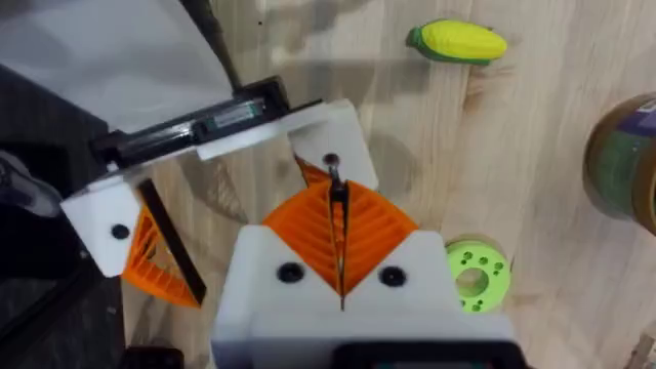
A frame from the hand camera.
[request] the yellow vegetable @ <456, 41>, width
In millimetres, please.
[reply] about 35 mm
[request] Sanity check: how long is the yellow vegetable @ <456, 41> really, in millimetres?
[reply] about 89 mm
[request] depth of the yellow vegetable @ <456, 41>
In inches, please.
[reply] about 13 in
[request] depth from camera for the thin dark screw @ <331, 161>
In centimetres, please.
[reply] about 21 cm
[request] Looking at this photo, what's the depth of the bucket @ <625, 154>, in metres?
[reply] about 0.34 m
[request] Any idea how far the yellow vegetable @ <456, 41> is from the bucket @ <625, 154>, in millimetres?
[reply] about 186 mm
